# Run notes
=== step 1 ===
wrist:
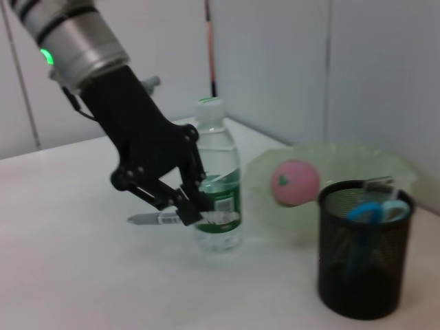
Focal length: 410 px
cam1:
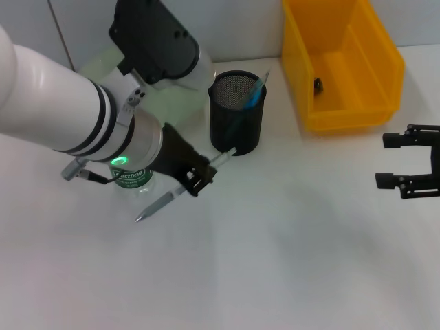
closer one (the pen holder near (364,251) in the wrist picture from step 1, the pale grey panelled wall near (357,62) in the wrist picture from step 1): The pen holder
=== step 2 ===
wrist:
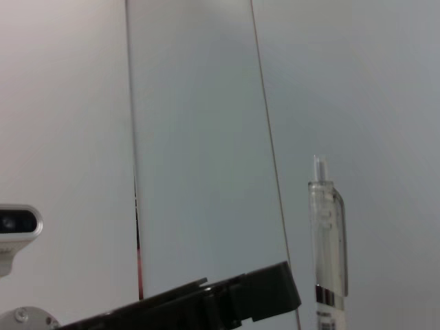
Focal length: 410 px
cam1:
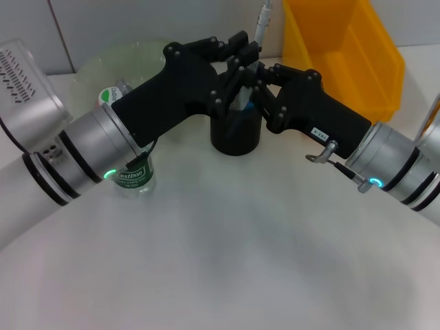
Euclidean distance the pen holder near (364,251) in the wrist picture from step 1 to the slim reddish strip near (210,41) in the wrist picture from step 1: 73.4 centimetres
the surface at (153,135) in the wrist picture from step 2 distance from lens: 84.0 centimetres
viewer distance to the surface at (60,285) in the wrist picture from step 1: 46.4 centimetres
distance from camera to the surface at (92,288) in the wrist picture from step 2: 78.2 centimetres
